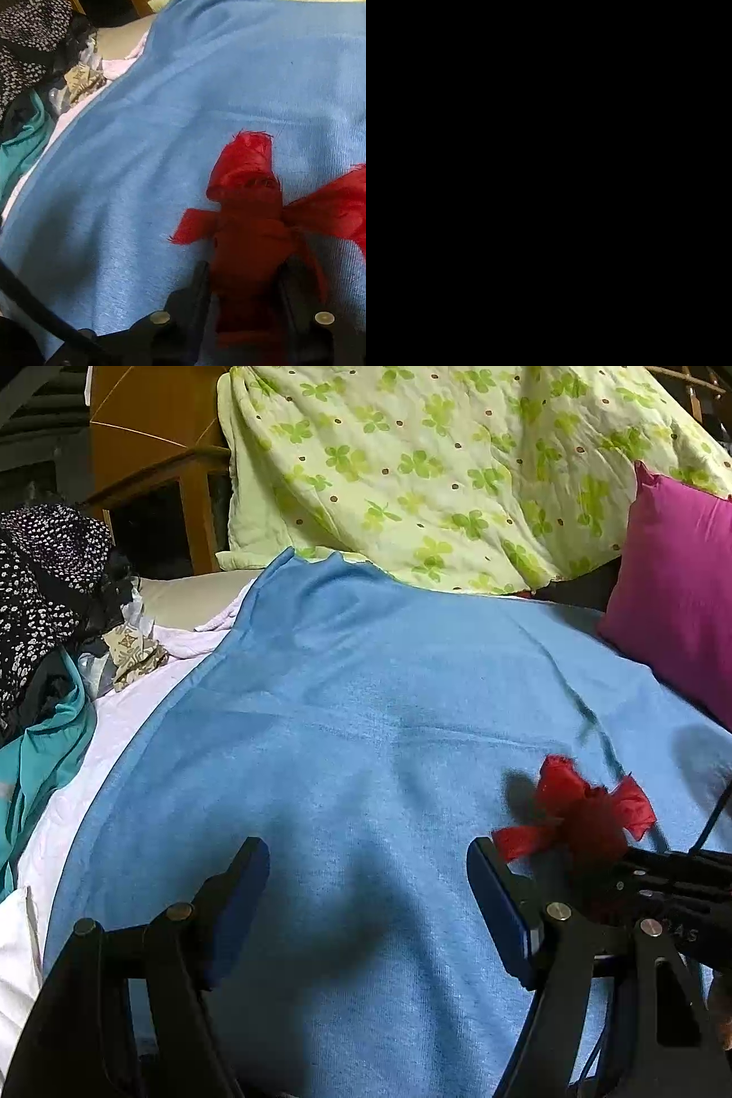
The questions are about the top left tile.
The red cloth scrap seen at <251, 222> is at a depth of one hundred eleven millimetres.
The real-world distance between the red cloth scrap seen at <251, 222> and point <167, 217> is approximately one hundred three millimetres.
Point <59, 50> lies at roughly six hundred eighty-nine millimetres from the camera.
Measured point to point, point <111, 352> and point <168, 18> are six hundred forty-one millimetres apart.
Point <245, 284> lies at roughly ninety-nine millimetres from the camera.
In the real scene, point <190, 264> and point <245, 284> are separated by seventy-one millimetres, point to point.
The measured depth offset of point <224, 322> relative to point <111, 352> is thirty-six millimetres.
